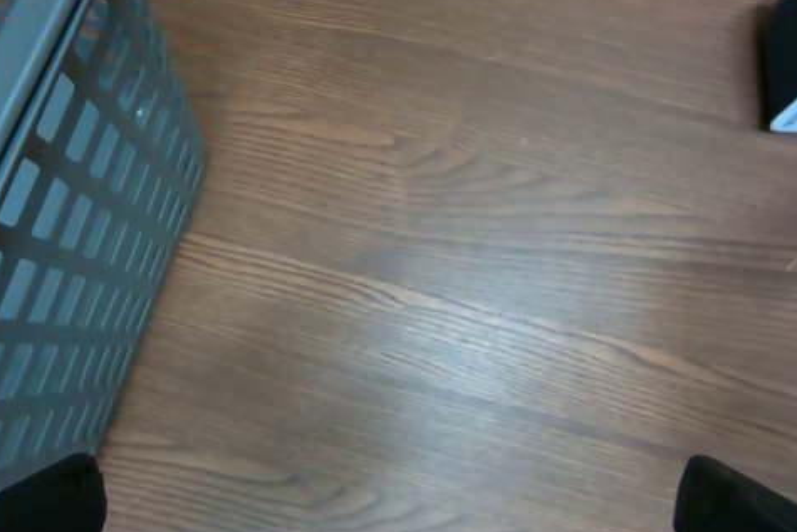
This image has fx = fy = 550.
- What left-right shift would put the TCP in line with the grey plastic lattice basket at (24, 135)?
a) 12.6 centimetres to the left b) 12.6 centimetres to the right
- a
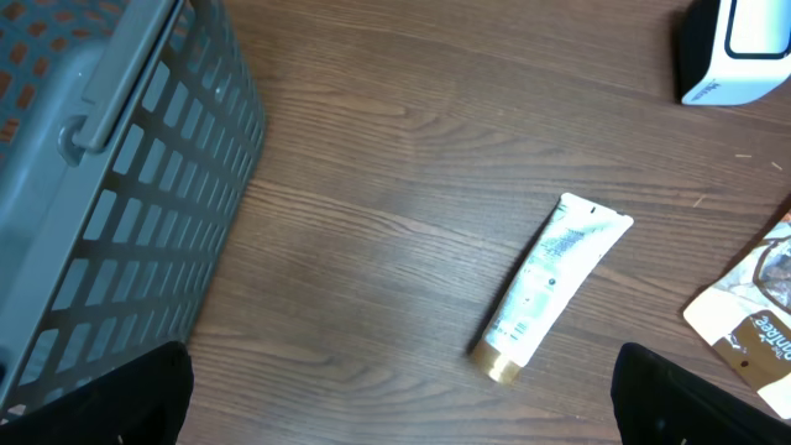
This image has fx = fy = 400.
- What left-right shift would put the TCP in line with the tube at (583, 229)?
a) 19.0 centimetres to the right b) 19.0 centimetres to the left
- a
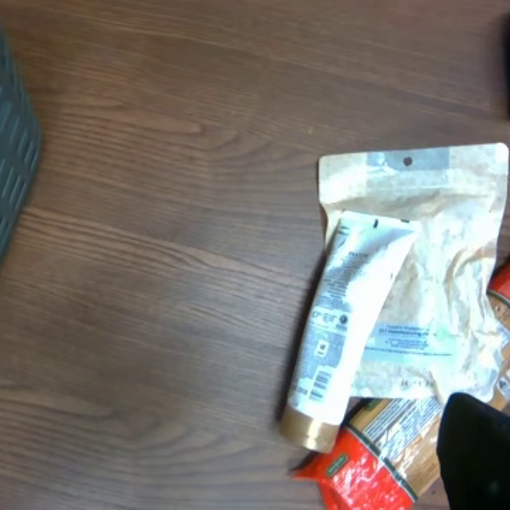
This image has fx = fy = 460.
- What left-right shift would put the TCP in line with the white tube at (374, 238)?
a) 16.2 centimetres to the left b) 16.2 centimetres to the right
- b
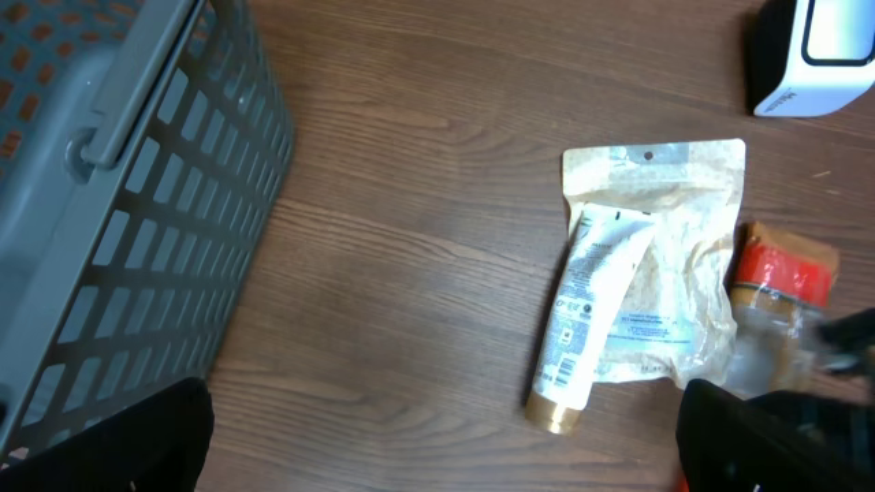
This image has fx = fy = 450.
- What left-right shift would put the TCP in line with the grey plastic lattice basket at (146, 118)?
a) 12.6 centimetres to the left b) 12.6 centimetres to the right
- a
